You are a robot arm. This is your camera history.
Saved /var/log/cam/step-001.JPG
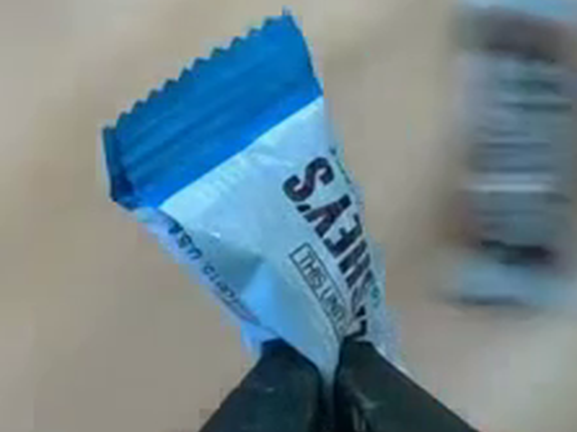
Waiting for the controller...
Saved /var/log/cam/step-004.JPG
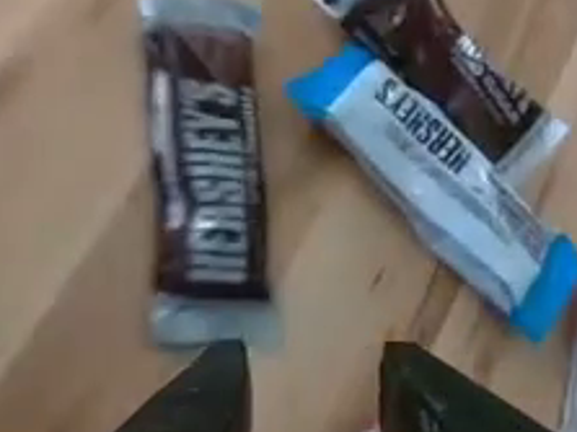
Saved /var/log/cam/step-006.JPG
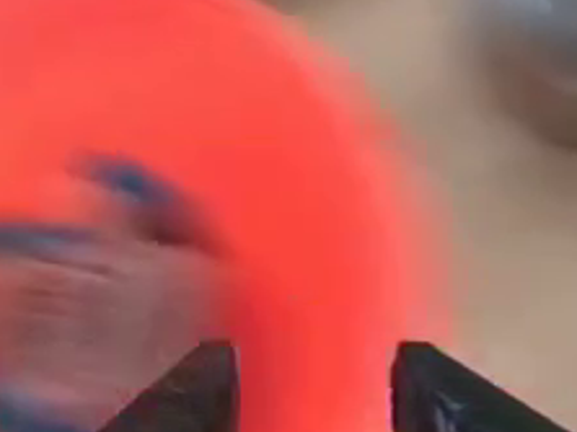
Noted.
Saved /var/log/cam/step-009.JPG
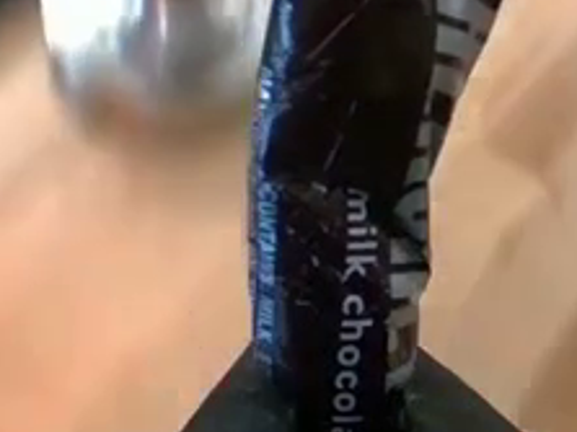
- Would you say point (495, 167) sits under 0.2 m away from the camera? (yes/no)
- no
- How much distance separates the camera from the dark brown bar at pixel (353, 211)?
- The z-distance from the camera to the dark brown bar at pixel (353, 211) is 0.087 m.
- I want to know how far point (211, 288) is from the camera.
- The camera depth at point (211, 288) is 0.361 m.
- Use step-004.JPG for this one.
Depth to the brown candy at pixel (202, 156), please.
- The camera sees the brown candy at pixel (202, 156) at a depth of 0.202 m.
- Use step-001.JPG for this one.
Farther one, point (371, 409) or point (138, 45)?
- Of the two, point (371, 409) and point (138, 45), the farther is point (138, 45).
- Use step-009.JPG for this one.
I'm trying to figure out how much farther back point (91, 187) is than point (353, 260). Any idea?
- Taking point (353, 260) as the reference, point (91, 187) is farther away by 0.299 m.
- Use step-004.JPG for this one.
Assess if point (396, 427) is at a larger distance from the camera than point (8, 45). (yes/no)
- no
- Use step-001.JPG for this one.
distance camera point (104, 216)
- The image puts point (104, 216) at a depth of 0.213 m.
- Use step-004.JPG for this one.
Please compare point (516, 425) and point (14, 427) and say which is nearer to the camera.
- From the camera's viewpoint, the closer of point (516, 425) and point (14, 427) is point (516, 425).
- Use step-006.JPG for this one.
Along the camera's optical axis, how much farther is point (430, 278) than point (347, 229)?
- The depth of point (430, 278) exceeds that of point (347, 229) by 0.109 m.
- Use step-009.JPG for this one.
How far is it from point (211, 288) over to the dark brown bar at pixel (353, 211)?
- A straight line from point (211, 288) to the dark brown bar at pixel (353, 211) would be 0.278 m long.
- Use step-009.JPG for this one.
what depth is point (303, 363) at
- From the look of it, point (303, 363) is 0.091 m from the camera.
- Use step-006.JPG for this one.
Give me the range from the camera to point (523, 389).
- Relative to the camera, point (523, 389) sits at a depth of 0.298 m.
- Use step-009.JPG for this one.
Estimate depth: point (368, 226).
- Point (368, 226) has a depth from the camera of 0.088 m.
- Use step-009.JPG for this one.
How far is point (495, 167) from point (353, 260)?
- In the real scene, point (495, 167) and point (353, 260) are separated by 0.344 m, point to point.
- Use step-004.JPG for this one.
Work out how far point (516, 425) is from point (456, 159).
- Measured in 3D, the distance from point (516, 425) to point (456, 159) is 0.151 m.
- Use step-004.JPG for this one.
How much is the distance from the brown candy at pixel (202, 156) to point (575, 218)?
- From the brown candy at pixel (202, 156) to point (575, 218) it is 0.118 m.
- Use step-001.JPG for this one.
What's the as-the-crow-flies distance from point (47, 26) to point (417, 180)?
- The segment joining point (47, 26) and point (417, 180) has a length of 0.109 m.
